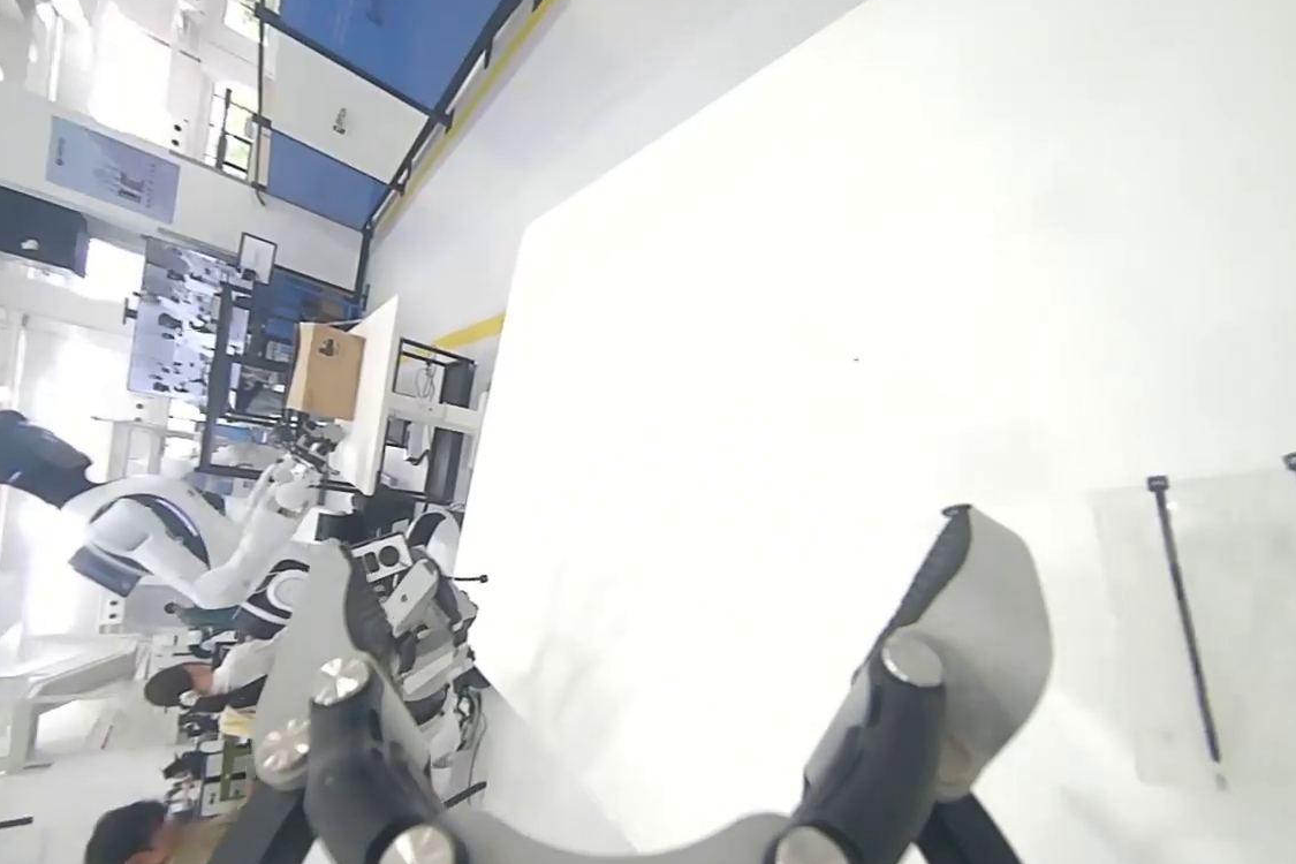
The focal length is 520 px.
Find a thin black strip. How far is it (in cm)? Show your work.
Location: (1154, 483)
Endpoints: (1156, 475), (1221, 758)
Apparent size = √((1221 − 1156)² + (758 − 475)²) = 290 px
Real size ≈ 9.8 cm
Distance = focal length × real size ÷ apparent size = 520 × 9.8 ÷ 290 = 17.6 cm
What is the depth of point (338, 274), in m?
4.309
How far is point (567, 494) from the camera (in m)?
0.543
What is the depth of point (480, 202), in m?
2.813
